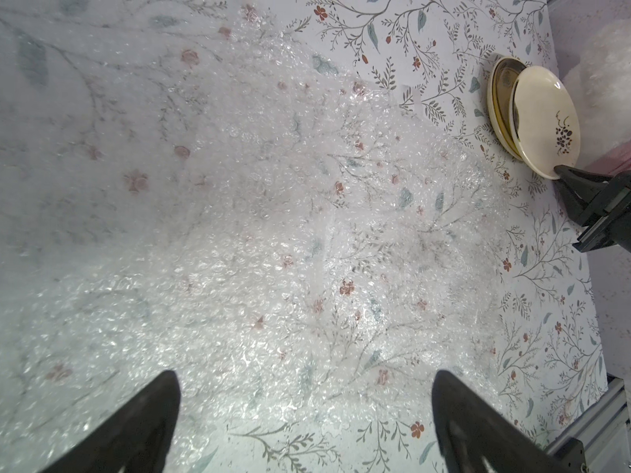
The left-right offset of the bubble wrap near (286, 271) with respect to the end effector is 0.8 inches left.
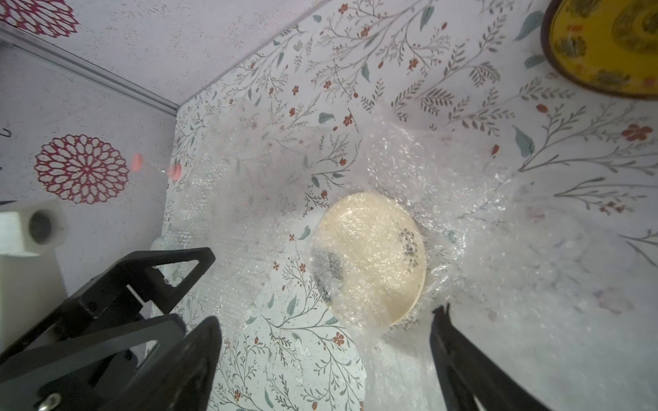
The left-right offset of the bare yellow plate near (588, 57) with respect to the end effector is 8.9 inches right.
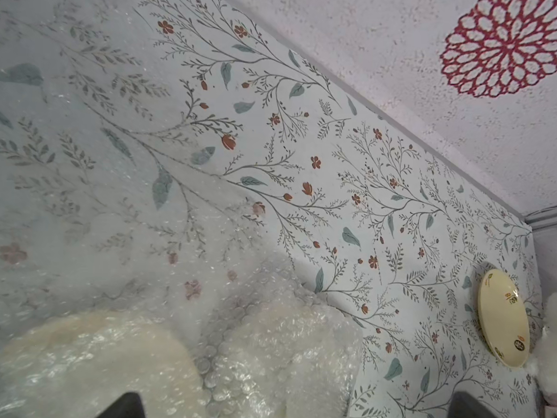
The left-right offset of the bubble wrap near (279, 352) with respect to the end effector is 0.8 inches left.
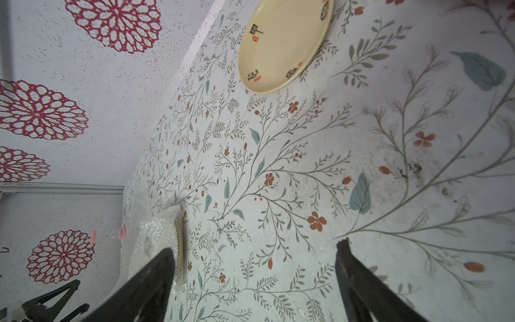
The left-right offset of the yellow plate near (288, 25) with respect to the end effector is 1.7 inches right.
